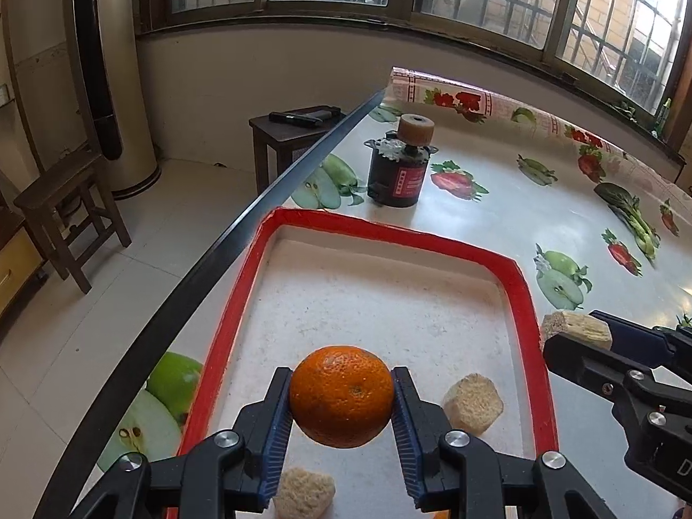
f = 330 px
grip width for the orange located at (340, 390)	3.4 centimetres.
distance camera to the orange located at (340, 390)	9.8 centimetres.
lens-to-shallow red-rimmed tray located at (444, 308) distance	24.0 centimetres.
